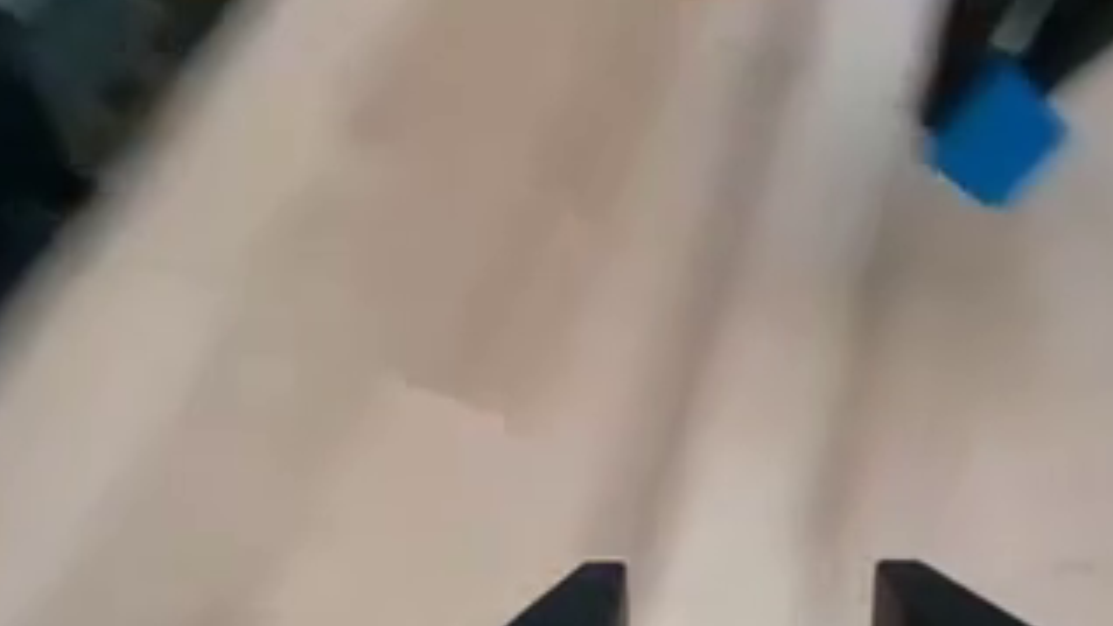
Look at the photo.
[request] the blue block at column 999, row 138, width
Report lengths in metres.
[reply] Looks like 0.033 metres.
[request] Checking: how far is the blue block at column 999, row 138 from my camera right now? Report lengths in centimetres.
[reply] Somewhere near 32.5 centimetres.
